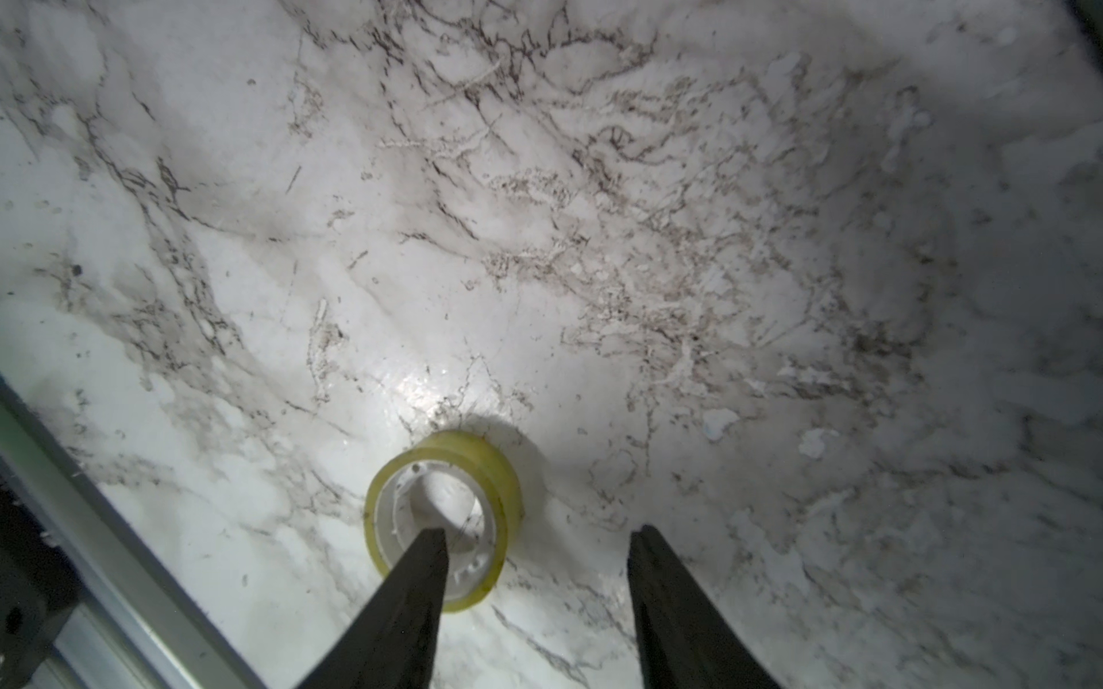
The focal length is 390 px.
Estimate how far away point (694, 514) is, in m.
0.111
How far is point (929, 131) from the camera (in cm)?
10.1
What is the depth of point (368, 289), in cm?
12.7
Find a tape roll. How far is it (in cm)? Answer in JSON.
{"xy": [419, 489], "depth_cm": 12.4}
